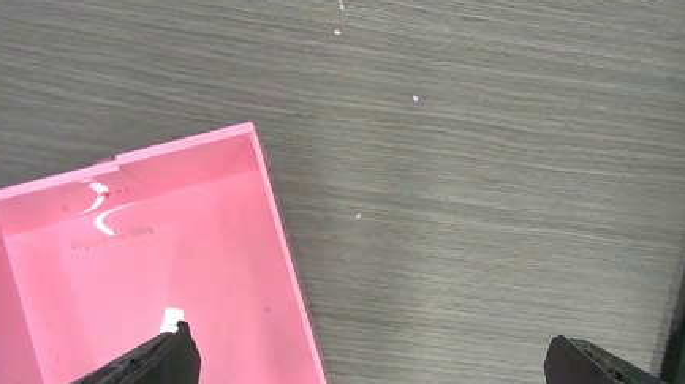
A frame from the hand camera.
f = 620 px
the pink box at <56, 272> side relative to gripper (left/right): left
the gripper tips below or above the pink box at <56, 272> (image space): below
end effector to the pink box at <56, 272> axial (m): 0.129
